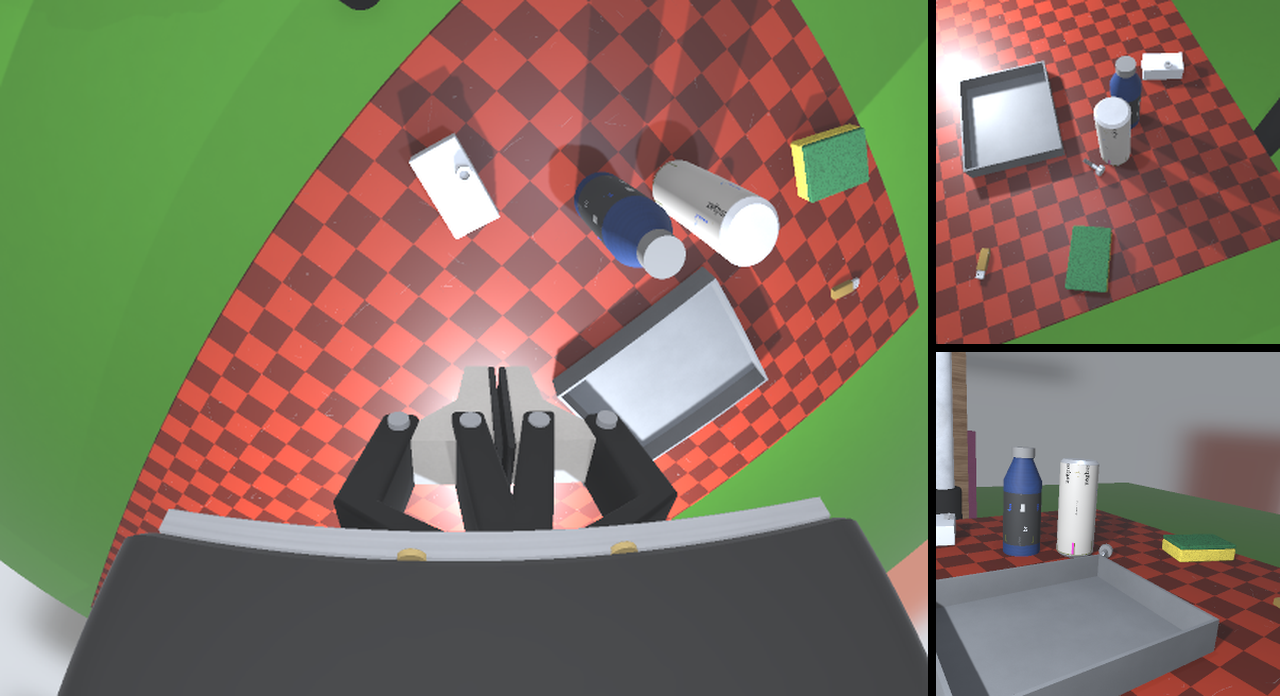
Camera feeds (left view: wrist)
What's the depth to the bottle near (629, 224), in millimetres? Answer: 298
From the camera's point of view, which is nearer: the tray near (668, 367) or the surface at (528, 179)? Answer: surface at (528, 179)
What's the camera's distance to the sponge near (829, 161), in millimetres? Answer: 348
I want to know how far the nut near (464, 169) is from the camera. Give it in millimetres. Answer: 353
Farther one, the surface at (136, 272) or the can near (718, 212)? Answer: surface at (136, 272)
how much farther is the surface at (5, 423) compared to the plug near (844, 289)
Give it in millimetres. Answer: 949
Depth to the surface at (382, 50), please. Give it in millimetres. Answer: 849
